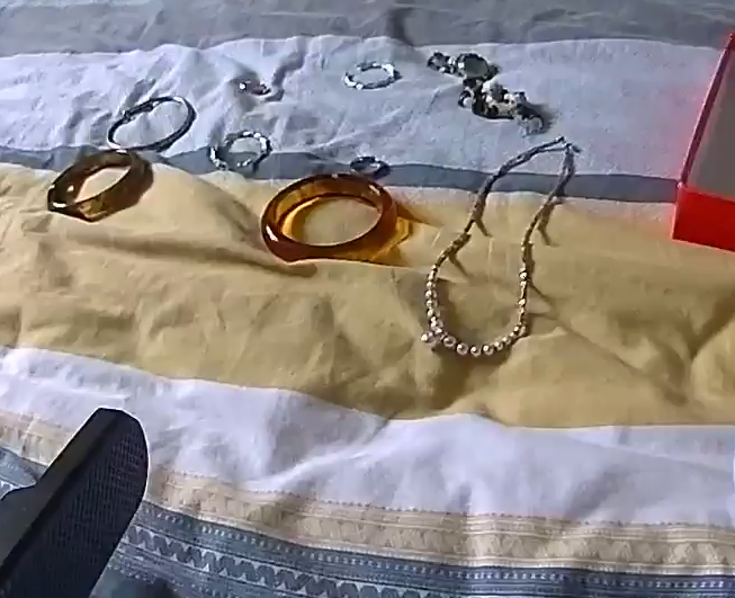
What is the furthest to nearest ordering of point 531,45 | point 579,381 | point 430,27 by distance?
1. point 430,27
2. point 531,45
3. point 579,381

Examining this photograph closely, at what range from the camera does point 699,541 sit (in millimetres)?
221

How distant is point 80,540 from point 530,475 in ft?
0.663

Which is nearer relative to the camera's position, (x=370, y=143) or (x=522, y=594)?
(x=522, y=594)

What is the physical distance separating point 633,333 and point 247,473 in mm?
185

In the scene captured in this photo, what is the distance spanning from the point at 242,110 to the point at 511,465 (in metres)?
0.347

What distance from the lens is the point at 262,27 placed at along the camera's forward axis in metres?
0.618

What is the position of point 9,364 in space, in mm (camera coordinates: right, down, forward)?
(-195, 40, 342)

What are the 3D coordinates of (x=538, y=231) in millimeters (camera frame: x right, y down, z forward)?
(93, -36, 369)

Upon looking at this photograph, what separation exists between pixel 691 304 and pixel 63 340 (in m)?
0.323

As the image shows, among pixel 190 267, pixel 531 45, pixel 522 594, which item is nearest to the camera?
pixel 522 594

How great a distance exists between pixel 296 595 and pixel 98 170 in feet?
1.153

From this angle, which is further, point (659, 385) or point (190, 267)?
point (190, 267)

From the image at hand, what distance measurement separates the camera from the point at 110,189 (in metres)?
0.437

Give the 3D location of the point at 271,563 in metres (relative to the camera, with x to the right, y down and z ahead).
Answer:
(-0.038, 0.101, 0.249)

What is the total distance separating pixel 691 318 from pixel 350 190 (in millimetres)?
212

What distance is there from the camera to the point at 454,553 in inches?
9.57

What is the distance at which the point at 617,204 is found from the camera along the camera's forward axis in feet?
1.239

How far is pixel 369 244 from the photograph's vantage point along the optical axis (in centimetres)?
37.4

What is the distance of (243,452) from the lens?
0.289 meters

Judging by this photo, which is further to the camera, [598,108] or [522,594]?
[598,108]

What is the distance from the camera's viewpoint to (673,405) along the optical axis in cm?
27.4

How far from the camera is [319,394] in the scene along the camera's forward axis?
308 millimetres
